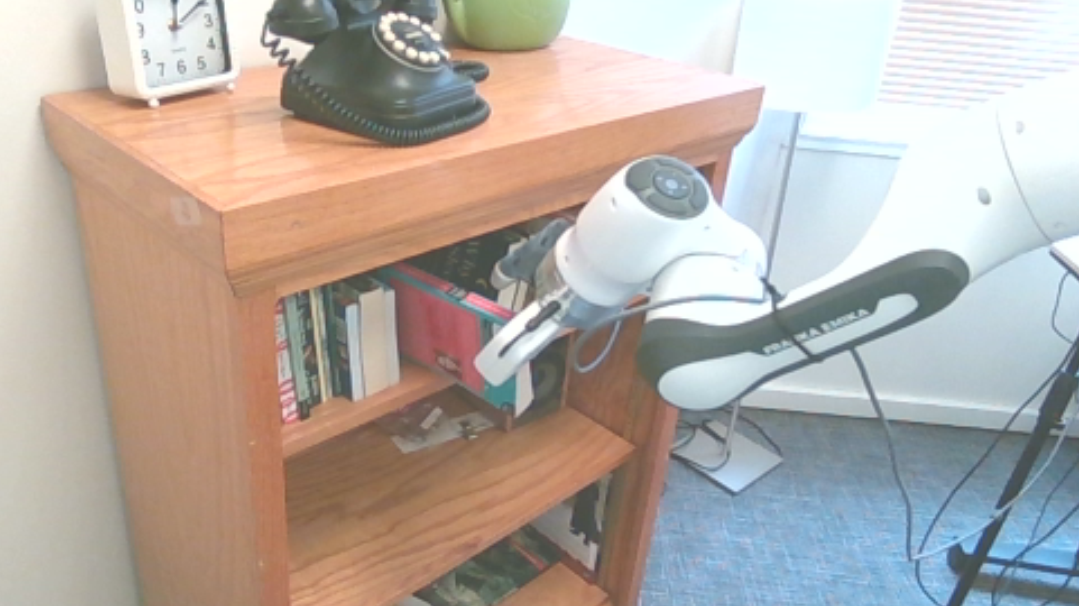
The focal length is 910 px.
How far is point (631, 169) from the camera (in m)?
0.76
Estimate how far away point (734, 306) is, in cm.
74.3
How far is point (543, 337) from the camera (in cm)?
84.9
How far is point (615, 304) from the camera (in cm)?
82.8
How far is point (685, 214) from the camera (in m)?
0.73
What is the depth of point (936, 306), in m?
0.65
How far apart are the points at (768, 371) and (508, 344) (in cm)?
22.8
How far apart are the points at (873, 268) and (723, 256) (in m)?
0.15
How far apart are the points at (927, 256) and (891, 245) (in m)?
0.02
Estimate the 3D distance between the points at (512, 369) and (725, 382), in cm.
20.5
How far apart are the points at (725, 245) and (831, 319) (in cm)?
12.5
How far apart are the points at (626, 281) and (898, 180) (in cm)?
22.6
